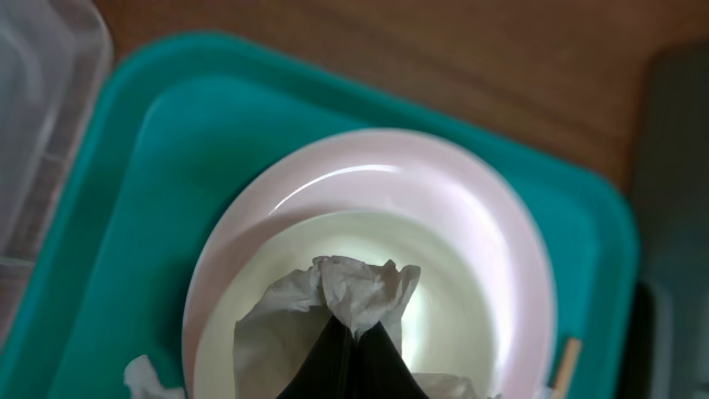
Measure the straight-line distance from the surface at (603, 290) to the surface at (171, 299). (Unit: inches)

9.7 inches.

closer one? the surface at (154, 98) / the surface at (603, 290)

The surface at (154, 98).

Compute the depth of the surface at (199, 379) in camera coordinates. (Unit: inches)

6.1 inches.

depth from camera for the surface at (378, 22)
(Unit: inches)

8.1 inches.

